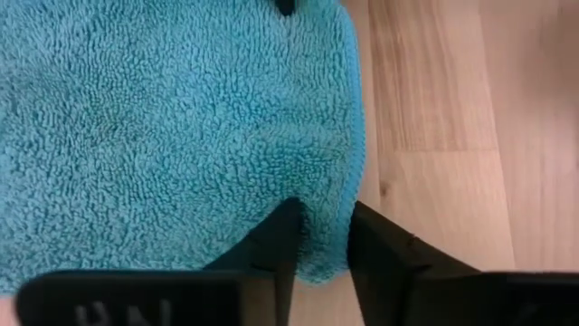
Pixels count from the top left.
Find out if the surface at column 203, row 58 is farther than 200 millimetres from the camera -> No
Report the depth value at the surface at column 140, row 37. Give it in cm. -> About 11.2 centimetres
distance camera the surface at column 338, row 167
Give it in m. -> About 0.096 metres
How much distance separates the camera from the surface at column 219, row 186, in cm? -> About 10.3 centimetres
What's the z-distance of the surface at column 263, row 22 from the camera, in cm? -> About 11.1 centimetres
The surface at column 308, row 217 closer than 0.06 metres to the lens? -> No
